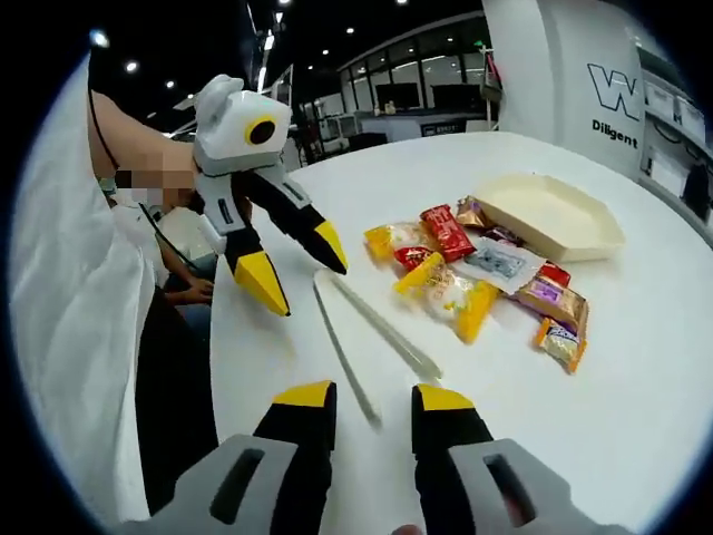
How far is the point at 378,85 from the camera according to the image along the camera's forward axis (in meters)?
2.157

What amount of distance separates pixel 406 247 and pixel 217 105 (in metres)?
0.207

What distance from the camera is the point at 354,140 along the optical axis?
8.265 ft

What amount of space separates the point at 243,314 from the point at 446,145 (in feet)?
2.240

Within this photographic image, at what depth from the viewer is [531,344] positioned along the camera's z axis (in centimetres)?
13.5

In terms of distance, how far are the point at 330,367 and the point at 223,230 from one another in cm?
12.2

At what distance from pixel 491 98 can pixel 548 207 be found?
8.532 ft

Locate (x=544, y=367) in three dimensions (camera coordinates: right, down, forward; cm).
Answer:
(11.8, 6.1, 12.0)

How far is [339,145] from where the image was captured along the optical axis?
4.063 metres

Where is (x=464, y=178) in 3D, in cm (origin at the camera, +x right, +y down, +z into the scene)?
(16.7, -17.8, 37.2)

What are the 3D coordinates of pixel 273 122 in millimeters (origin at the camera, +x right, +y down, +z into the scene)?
(-76, -121, 142)

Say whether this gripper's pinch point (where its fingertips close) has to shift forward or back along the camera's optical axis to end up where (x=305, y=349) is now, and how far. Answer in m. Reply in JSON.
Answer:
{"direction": "forward", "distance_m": 0.041}

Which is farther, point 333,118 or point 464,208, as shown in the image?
point 333,118

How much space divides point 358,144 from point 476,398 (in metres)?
2.953

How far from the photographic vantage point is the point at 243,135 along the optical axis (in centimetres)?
13.3

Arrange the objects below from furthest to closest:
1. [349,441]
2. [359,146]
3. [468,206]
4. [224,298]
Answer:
1. [359,146]
2. [468,206]
3. [224,298]
4. [349,441]

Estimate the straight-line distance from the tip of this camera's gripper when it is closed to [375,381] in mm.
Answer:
20

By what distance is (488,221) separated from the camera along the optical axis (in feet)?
0.790

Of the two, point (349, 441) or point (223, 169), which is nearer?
point (349, 441)

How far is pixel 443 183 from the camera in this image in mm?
362

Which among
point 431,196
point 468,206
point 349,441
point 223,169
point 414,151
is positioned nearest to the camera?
point 349,441

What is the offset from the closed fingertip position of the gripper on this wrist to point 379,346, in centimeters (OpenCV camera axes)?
(-0.5, -0.7, 3.4)

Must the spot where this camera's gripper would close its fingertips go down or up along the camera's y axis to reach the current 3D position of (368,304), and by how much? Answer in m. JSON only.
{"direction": "up", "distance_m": 0.033}

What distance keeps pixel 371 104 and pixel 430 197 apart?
5292 mm

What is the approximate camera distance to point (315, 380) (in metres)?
0.148

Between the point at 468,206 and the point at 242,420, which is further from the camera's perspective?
the point at 468,206

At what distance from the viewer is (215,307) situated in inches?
8.84
